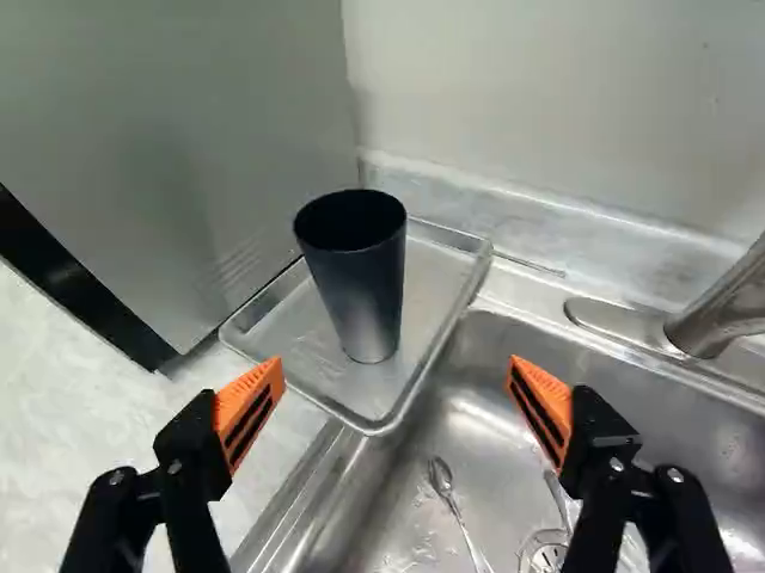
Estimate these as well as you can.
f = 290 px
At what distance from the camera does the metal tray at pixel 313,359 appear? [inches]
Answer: 12.7in
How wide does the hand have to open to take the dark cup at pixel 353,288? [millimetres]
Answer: 75mm
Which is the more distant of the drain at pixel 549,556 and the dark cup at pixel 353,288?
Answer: the drain
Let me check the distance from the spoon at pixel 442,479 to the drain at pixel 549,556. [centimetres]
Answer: 16.4cm
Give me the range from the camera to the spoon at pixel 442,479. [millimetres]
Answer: 423mm
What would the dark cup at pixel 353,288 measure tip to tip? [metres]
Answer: 0.159m
